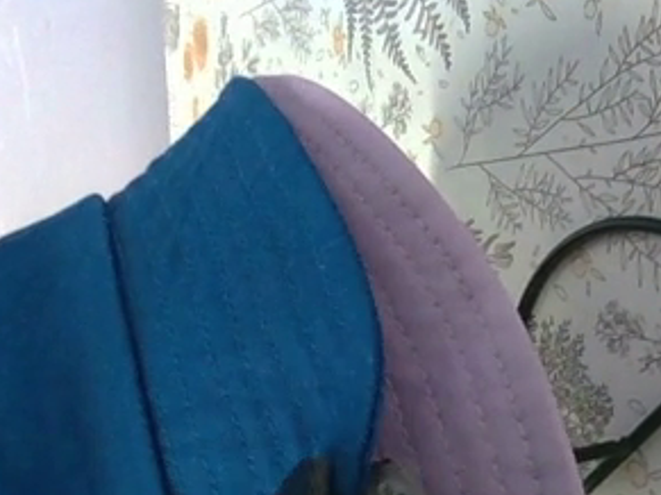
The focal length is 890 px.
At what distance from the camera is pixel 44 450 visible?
16.3 centimetres

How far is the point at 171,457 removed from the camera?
0.154 metres

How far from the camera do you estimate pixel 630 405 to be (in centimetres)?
28.1

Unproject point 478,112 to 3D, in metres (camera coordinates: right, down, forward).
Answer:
(0.058, -0.052, 0.353)

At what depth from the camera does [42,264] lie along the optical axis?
0.623 feet

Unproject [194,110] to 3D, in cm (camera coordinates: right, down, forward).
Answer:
(-10.7, -10.7, 72.6)

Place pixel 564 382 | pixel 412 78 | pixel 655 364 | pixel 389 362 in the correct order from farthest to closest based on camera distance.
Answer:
pixel 412 78 → pixel 564 382 → pixel 655 364 → pixel 389 362

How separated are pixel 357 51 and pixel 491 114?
0.404ft

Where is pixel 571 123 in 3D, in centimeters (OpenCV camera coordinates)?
(8.1, -4.1, 30.2)

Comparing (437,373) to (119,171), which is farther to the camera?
(119,171)

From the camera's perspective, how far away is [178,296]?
0.168 metres

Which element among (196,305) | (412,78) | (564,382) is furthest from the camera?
(412,78)

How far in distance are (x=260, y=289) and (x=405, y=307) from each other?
2.6 cm

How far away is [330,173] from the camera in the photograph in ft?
0.537

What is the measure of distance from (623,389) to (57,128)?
664mm

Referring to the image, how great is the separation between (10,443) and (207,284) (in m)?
0.047

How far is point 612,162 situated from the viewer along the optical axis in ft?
0.933

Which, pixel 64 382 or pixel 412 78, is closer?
pixel 64 382

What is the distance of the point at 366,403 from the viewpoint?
136mm

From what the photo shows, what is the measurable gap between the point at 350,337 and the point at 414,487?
3.1cm

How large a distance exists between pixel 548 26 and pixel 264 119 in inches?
6.57

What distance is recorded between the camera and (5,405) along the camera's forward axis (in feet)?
0.552
